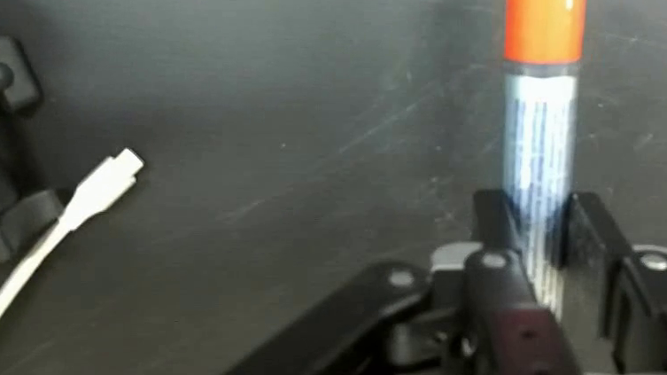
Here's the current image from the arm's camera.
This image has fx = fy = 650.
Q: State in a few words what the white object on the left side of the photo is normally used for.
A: Charging or connecting devices
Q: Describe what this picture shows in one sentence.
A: A black gripper holds a marker-like object with an orange-red cap and a pale label over a dark, scuffed surface, with the end of a white cable lying to the left.
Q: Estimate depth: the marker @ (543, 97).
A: 14.9 centimeters.
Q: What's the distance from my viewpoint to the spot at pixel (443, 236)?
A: 23.8 centimeters.
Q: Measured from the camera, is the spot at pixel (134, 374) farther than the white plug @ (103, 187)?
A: Yes.
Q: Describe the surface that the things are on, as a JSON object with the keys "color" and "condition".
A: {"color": "dark grey", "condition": "scratched"}
